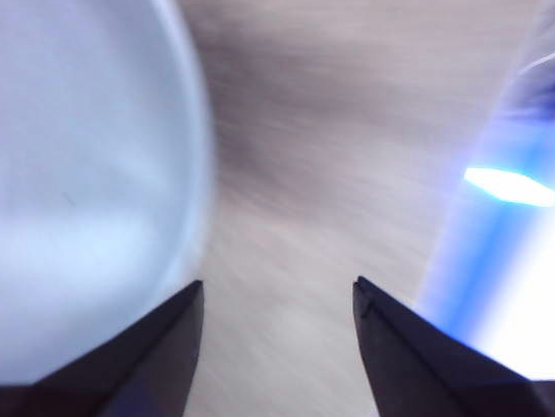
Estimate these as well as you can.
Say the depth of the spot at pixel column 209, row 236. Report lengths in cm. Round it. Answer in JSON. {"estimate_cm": 18}
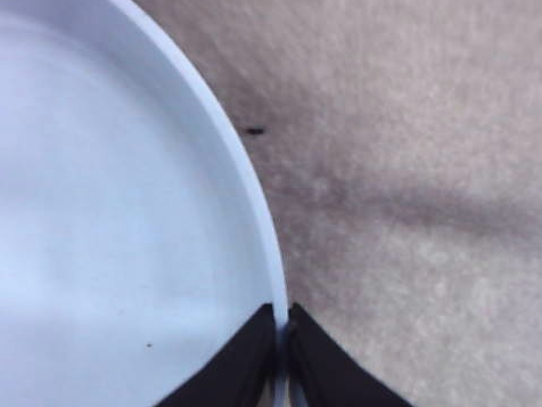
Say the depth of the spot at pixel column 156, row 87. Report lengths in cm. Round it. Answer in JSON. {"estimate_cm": 14}
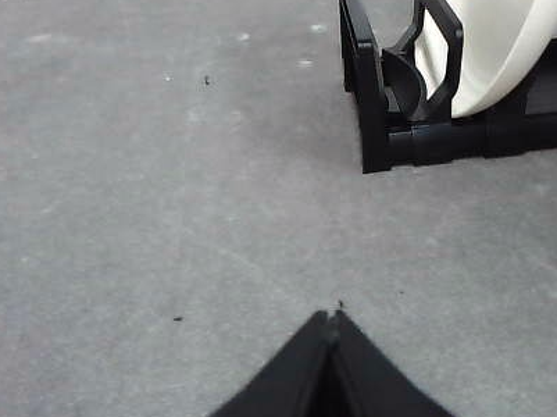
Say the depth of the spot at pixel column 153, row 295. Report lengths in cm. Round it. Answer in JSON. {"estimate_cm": 30}
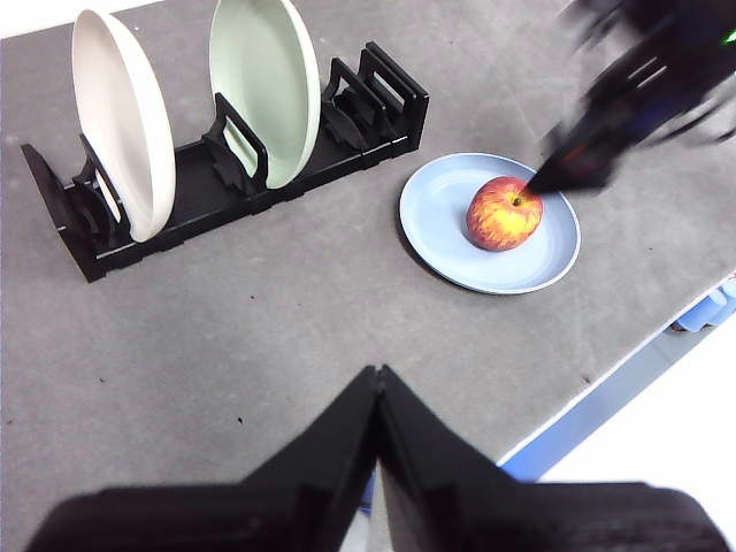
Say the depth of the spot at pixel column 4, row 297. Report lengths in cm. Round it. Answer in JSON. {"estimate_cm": 48}
